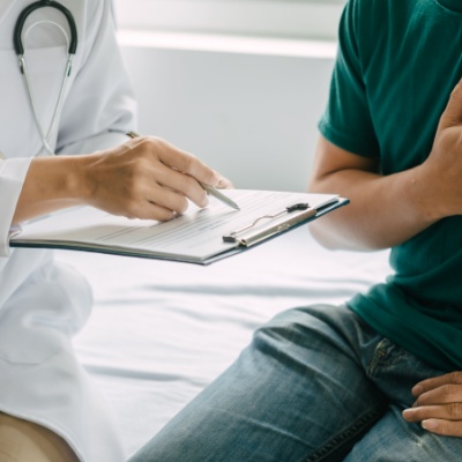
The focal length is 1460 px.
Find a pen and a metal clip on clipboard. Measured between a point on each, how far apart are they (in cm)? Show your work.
Pen: pixel (203, 185), depth ≈ 147.3 cm
Metal clip on clipboard: pixel (270, 226), depth ≈ 136.6 cm
Gap across the image ≈ 8.2 cm
Depth gap = 147.3 − 136.6 = 10.7 cm
Total distance = √(gap across the image² + depth gap²) = √(8.2² + 10.7²) = 13.5 cm
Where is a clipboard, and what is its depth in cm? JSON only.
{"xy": [180, 231], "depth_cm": 141.0}
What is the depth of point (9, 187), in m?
1.44
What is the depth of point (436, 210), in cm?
151.5
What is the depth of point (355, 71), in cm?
167.4
